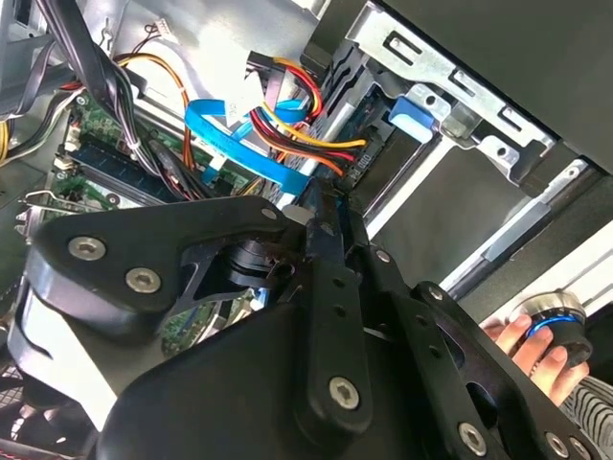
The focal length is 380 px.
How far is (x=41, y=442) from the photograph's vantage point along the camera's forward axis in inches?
11.47

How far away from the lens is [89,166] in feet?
0.906

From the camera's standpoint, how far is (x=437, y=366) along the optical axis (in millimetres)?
79

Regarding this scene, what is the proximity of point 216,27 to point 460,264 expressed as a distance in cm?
22.5

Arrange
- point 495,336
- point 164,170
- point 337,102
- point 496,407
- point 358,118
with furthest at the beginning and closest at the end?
point 495,336 → point 164,170 → point 337,102 → point 358,118 → point 496,407

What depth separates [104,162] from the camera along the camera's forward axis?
285 mm

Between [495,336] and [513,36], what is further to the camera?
[495,336]

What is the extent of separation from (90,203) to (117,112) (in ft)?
0.473

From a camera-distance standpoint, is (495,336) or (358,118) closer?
(358,118)

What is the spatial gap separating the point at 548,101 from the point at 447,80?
0.105 ft

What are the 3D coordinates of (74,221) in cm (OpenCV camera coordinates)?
(-4.5, -0.1, 7.4)

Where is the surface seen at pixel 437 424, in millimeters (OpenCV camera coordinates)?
(23, 34, 66)

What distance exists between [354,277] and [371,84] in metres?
0.086

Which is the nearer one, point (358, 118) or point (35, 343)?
point (35, 343)

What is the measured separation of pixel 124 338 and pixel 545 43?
13.2cm

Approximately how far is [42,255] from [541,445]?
3.98 inches

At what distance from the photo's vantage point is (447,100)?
0.139 m

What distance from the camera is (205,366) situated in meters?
0.063

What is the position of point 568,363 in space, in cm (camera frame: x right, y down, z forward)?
(26.3, 13.5, 37.4)

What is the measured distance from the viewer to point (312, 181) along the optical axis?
6.03 inches

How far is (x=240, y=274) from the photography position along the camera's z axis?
0.108 metres

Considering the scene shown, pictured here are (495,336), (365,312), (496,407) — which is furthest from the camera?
(495,336)

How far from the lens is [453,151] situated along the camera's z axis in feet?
0.823
